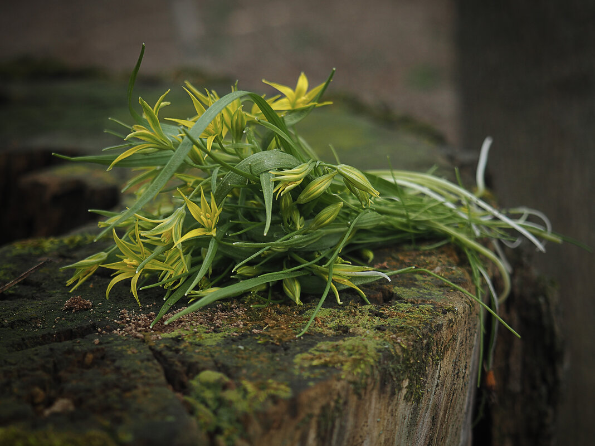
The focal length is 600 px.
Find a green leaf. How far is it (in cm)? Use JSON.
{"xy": [177, 157], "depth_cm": 21.5}
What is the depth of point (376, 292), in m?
0.255
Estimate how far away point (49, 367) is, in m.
0.203
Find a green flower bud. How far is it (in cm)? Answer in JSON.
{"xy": [294, 172], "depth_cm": 22.5}
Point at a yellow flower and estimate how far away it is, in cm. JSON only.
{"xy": [132, 263], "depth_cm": 23.6}
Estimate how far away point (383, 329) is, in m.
0.227
